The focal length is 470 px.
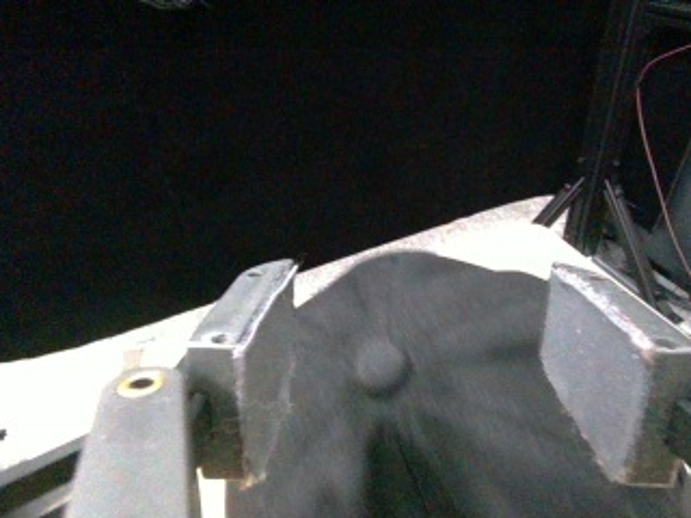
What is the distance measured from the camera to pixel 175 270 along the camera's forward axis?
3.767 ft

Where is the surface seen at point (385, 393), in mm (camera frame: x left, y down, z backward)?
(-12, 39, -134)

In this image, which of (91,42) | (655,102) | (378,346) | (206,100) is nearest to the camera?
(378,346)

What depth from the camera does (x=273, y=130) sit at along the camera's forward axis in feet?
3.366

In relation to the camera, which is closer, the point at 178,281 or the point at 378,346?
the point at 378,346

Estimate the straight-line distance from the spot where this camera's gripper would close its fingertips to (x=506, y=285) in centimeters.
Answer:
6.7

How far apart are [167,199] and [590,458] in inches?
40.72

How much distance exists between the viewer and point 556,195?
1.416 m

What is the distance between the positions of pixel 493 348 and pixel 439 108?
3.527 feet

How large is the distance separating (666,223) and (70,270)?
5.034 feet

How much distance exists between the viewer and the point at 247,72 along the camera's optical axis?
94.2 cm

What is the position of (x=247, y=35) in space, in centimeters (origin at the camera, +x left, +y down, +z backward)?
(18.6, -42.6, -90.3)

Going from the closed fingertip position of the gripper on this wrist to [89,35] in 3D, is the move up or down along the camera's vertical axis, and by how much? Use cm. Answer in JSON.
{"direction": "up", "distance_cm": 39.2}

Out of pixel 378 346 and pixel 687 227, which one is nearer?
pixel 378 346

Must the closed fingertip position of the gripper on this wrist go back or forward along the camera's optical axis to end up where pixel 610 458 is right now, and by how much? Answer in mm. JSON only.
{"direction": "back", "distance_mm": 35}

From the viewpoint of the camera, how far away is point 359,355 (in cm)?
14.2

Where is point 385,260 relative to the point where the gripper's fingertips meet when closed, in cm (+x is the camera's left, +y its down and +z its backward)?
(0.0, -0.6, -7.0)

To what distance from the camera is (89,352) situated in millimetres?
1159

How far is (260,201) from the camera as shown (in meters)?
1.115

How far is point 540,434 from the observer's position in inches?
5.10

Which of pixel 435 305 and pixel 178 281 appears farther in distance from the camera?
pixel 178 281

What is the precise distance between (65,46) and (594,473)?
0.988 meters

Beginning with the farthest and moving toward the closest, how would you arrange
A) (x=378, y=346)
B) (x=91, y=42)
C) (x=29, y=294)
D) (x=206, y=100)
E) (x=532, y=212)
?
(x=532, y=212)
(x=29, y=294)
(x=206, y=100)
(x=91, y=42)
(x=378, y=346)

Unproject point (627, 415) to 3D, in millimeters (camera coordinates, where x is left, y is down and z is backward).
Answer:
(-45, 25, -72)

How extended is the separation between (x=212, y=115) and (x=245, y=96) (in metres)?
0.077

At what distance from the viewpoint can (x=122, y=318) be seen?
3.862ft

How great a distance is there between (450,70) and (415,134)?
167 mm
